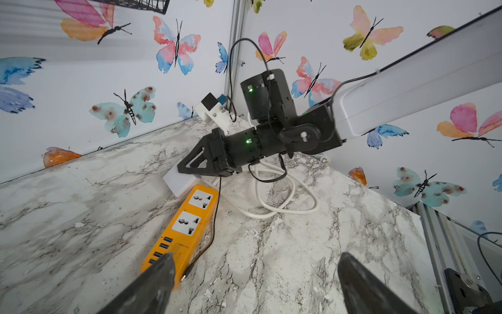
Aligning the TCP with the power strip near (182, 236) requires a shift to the left.
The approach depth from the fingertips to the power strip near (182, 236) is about 123 mm.
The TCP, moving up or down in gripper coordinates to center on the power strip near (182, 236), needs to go 125 mm down.
